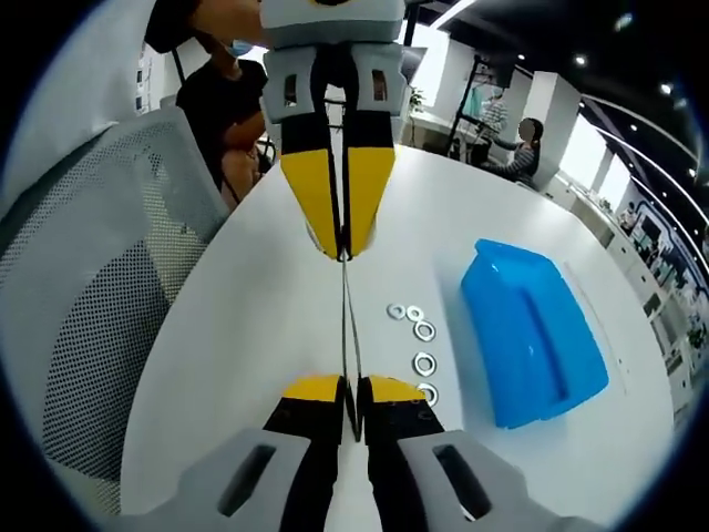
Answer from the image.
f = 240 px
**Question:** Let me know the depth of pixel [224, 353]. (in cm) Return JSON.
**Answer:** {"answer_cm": 13.7}

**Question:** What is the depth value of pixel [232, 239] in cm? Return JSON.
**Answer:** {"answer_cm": 21.8}

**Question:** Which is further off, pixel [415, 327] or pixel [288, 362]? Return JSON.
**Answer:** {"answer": "pixel [415, 327]"}

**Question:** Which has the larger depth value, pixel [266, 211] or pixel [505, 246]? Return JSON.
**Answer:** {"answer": "pixel [266, 211]"}

